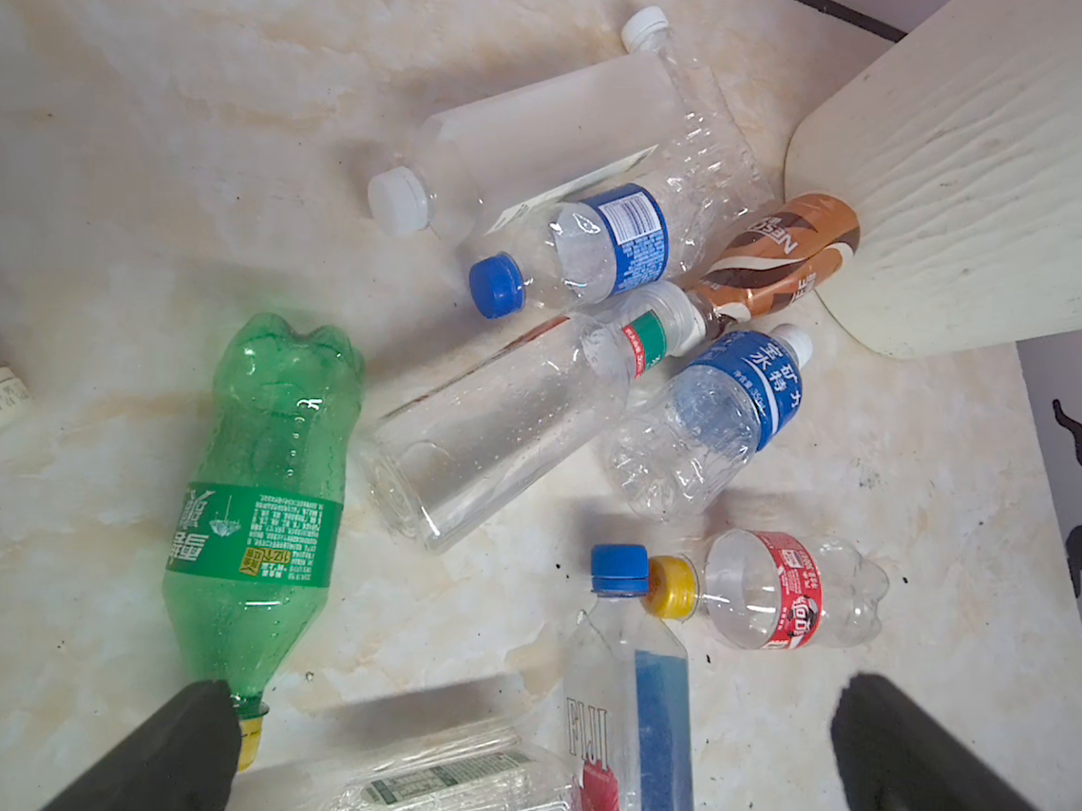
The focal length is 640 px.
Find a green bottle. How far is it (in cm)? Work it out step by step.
Pixel: (245, 590)
Edge pixels: (177, 522), (333, 557)
Size in pixels = √((333 - 177)² + (557 - 522)²) = 160 px
Real size ≈ 5.9 cm
Depth = focal length × real size / size in pixels = 640 × 5.9 / 160 = 23.6 cm
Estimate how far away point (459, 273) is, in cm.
36.4
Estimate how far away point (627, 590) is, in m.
0.328
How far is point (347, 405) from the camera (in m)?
0.274
